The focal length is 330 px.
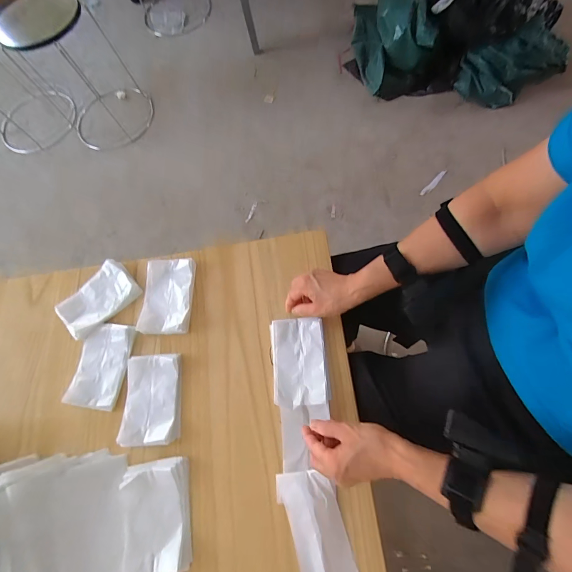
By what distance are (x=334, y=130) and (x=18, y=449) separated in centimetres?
114.5

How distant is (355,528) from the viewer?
46.0cm

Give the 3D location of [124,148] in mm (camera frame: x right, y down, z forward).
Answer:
(-602, -518, 1235)

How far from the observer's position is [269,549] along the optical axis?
0.461 m

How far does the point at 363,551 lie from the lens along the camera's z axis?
452 millimetres

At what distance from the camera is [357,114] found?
1.168 m

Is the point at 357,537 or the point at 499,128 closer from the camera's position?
the point at 357,537

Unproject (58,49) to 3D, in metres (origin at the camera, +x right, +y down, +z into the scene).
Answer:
(-0.818, -0.858, 1.182)

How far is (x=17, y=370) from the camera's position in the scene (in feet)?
1.913

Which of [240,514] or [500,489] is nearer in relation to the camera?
[500,489]

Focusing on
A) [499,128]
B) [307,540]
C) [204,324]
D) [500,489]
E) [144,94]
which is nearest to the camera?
[500,489]

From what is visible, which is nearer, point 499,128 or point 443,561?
point 443,561

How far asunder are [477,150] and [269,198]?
73.7 centimetres

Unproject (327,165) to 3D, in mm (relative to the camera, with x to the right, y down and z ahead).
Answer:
(148, -423, 1121)

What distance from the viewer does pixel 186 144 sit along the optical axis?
1.246 m

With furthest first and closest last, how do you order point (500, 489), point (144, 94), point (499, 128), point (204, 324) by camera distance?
point (144, 94), point (499, 128), point (204, 324), point (500, 489)

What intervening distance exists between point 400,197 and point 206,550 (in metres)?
1.049

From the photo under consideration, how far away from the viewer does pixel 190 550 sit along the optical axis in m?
0.452

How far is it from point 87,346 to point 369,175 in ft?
3.168

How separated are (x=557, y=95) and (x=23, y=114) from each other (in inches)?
80.66

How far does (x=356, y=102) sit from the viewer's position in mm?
1196

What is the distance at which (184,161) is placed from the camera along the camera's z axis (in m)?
1.257

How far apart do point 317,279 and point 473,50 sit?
111.5cm
